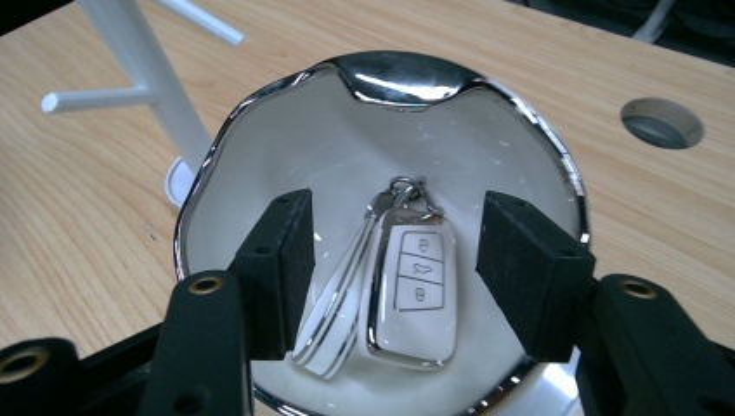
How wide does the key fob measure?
approximately 4 cm

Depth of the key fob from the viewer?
approximately 14 cm

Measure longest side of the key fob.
approximately 6 cm

